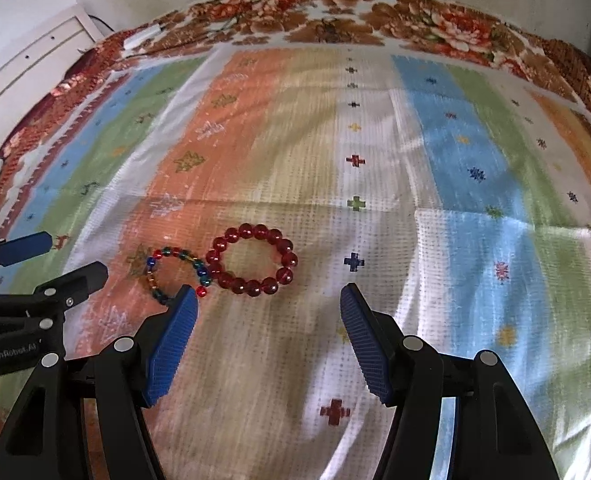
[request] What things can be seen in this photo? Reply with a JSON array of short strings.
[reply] ["dark red beaded bracelet", "multicoloured beaded bracelet", "striped cloth", "brown and red floral fabric", "black gripper fingers with blue pads"]
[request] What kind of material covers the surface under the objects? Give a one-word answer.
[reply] Fabric
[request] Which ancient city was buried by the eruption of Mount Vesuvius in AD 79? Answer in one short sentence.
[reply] Pompeii was buried by the eruption of Mount Vesuvius.
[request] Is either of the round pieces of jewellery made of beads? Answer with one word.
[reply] Yes
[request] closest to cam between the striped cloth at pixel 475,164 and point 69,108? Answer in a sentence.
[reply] Checking the striped cloth at pixel 475,164 against point 69,108, the one with less depth is the striped cloth at pixel 475,164.
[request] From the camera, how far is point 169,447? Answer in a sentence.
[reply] Point 169,447 appears at a camera distance of 5.6 in.
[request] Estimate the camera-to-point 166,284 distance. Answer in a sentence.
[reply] Point 166,284 appears at a camera distance of 8.6 in.
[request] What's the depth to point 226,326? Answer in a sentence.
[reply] Point 226,326 sits 7.8 in from the camera.
